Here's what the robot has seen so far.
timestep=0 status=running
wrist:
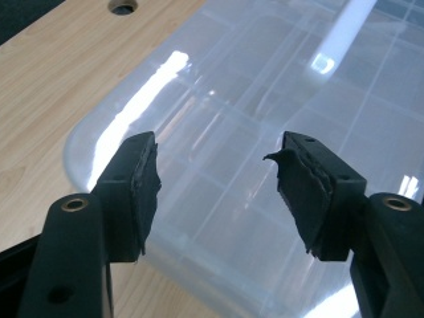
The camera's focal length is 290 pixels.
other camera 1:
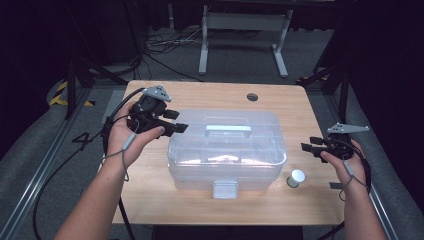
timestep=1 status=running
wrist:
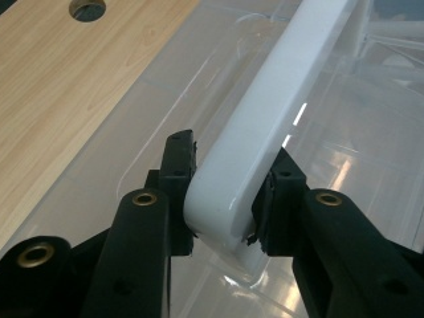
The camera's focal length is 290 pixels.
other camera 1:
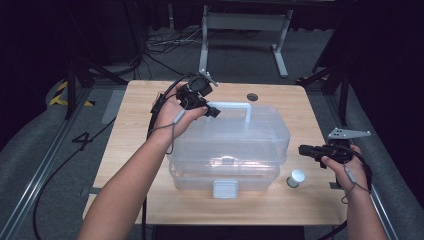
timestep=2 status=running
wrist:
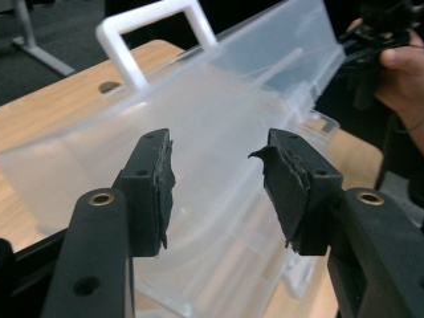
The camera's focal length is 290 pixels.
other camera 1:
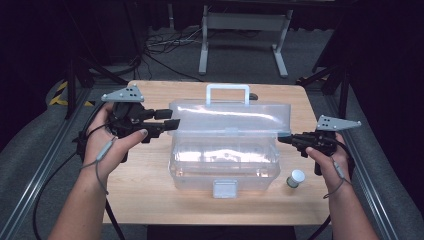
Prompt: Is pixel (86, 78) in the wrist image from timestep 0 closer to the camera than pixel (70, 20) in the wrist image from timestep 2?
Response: yes

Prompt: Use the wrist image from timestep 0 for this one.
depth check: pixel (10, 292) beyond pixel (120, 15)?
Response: no

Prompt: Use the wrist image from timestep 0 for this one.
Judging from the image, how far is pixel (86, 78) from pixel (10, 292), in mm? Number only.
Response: 388

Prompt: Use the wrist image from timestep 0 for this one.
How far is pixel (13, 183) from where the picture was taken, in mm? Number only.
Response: 322

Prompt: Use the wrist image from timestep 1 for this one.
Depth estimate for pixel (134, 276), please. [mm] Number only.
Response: 52

